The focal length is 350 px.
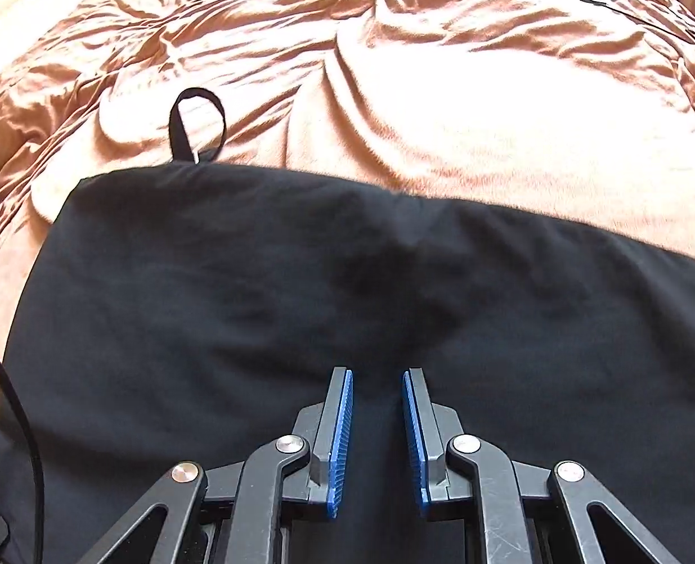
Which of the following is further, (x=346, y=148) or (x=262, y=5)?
(x=262, y=5)

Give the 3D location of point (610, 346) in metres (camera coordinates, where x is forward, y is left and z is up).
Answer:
(0.100, -0.093, -0.022)

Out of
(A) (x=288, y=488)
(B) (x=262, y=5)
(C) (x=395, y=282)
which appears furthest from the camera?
(B) (x=262, y=5)

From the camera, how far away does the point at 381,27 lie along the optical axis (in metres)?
0.248

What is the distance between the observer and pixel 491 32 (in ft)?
0.745

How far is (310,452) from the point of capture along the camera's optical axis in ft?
0.250

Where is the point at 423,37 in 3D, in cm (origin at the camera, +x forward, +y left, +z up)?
(23.6, -5.6, 19.9)

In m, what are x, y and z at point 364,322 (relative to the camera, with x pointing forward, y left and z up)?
(0.127, -0.006, -0.014)

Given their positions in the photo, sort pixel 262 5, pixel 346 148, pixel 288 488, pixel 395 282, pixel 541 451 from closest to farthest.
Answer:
pixel 288 488, pixel 541 451, pixel 395 282, pixel 346 148, pixel 262 5

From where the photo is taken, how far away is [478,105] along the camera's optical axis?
0.596ft

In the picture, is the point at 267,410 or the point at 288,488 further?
the point at 267,410

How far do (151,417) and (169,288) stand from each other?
0.054 metres

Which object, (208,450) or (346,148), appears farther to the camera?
(346,148)

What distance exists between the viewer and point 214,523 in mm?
63

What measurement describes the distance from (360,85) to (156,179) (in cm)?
13.5

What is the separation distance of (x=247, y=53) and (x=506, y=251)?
11.62 inches

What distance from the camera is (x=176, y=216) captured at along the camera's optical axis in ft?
0.508

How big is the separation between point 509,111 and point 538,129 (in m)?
0.022

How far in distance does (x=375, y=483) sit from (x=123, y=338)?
0.119 m

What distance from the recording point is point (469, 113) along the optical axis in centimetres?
17.9

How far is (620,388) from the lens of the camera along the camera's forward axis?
0.093 metres

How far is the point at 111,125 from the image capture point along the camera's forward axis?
0.896 feet

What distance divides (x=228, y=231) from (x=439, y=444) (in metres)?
0.117
